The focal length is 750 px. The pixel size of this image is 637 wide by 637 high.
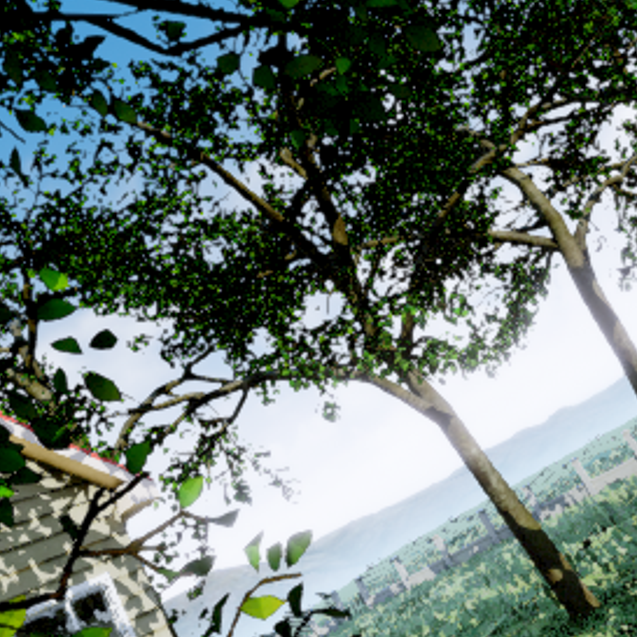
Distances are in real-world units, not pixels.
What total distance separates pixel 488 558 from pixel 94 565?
3404 centimetres

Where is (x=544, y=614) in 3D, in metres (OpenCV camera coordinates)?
(6.40, 8.31, 21.38)

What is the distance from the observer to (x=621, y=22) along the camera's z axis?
19.0 m

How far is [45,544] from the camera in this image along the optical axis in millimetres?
8667

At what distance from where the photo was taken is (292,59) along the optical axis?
220 centimetres

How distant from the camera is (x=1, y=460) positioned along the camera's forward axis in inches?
88.8

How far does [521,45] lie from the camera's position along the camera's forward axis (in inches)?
1048

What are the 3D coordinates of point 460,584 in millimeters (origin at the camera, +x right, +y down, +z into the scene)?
(6550, 12138, 34769)

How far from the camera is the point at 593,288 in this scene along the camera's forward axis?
85.2 feet

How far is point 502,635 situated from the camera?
2180 centimetres

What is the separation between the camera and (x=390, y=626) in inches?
1395

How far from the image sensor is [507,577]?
29.5m

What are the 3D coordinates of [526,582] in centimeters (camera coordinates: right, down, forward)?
(740, 932, 2692)
